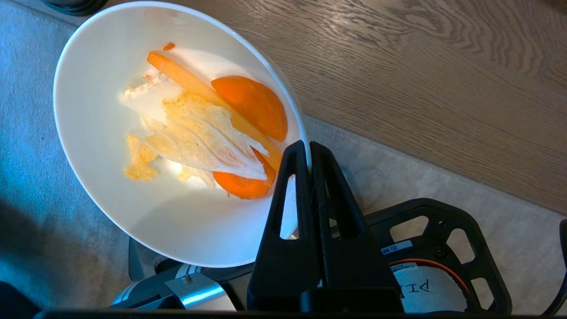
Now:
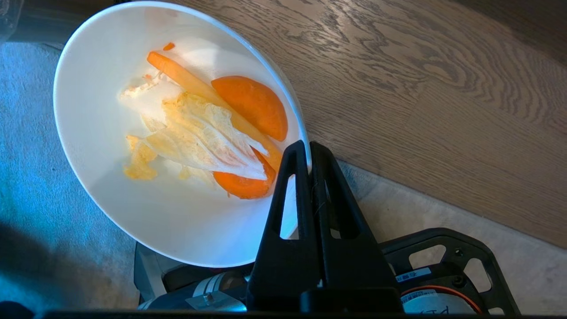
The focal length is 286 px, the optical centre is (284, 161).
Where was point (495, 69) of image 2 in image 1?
[482, 17]
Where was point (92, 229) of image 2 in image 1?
[79, 201]
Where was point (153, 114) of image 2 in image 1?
moved
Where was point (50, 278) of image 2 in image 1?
[38, 256]
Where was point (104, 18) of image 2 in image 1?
on the gripper
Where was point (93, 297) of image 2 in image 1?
[80, 277]
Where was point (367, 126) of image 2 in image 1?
[351, 84]
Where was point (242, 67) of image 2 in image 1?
moved
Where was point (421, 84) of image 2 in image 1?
[405, 37]
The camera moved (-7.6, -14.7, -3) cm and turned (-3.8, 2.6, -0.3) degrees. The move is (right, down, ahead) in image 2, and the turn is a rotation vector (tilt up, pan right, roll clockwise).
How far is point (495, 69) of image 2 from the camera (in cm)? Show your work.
In image 1: (482, 17)
Lens distortion: small
Corrected for the turn = (482, 17) rotated by (3.8, -2.6, 0.3) degrees = (471, -2)
Parallax in y = -2 - 69 = -71 px
Pixels from centre = -2 - 161 = -163 px
Depth = (focal length × move down - pixels from centre × move ahead) / parallax = (286 × (-14.7) - (-163) × (-3)) / (-71) = (-4204.2 - 489) / (-71) = -4693.2 / (-71) = 66.1 cm
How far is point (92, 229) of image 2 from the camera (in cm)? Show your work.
In image 1: (79, 201)
Lens distortion: small
Corrected for the turn = (79, 201) rotated by (3.8, -2.6, 0.3) degrees = (60, 182)
Parallax in y = 182 - 229 = -47 px
Pixels from centre = 182 - 161 = 21 px
Depth = (focal length × move down - pixels from centre × move ahead) / parallax = (286 × (-14.7) - 21 × (-3)) / (-47) = (-4204.2 - (-63)) / (-47) = -4141.2 / (-47) = 88.1 cm
